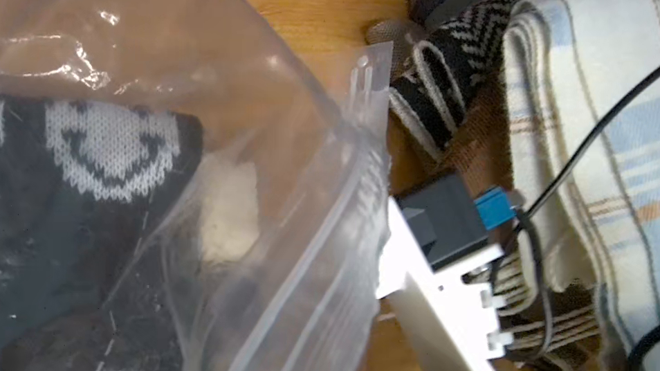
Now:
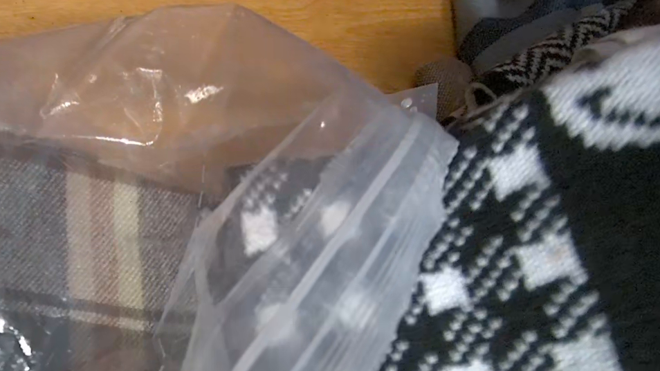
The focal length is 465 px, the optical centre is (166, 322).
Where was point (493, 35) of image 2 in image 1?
out of view
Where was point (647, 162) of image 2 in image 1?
moved
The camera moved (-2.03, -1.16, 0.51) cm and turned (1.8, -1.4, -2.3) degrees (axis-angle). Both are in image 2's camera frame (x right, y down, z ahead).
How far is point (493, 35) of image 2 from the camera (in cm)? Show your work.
Match in image 1: out of view, so can't triangulate
Estimated depth ≈ 38.2 cm
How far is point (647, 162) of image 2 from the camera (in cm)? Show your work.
Match in image 1: it moved, so can't triangulate
Estimated depth ≈ 15.7 cm
